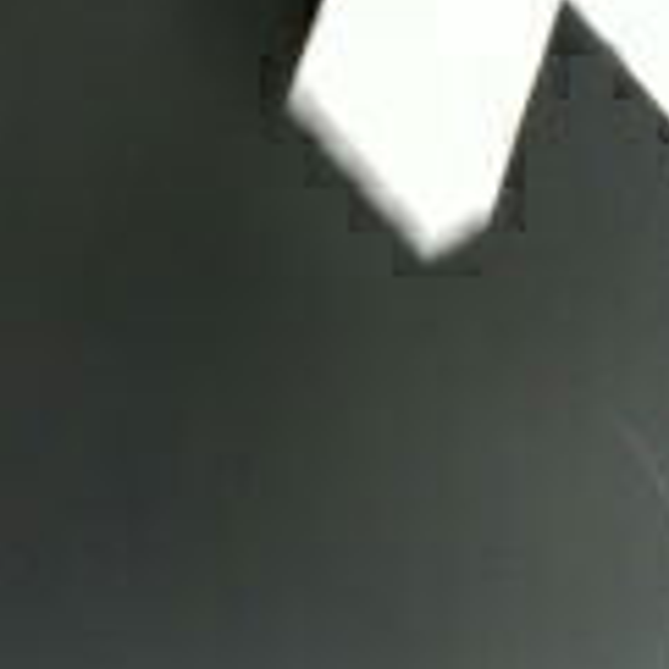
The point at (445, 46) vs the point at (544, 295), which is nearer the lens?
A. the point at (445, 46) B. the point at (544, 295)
A
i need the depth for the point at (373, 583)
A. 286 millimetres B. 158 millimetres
B
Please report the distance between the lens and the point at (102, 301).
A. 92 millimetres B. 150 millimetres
B
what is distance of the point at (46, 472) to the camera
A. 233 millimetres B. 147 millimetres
B
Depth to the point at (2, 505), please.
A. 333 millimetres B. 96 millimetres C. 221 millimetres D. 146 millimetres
D
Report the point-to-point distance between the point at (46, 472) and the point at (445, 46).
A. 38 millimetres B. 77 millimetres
B
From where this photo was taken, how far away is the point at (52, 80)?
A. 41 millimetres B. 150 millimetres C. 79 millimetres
B
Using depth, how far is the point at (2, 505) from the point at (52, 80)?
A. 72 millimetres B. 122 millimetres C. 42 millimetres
C
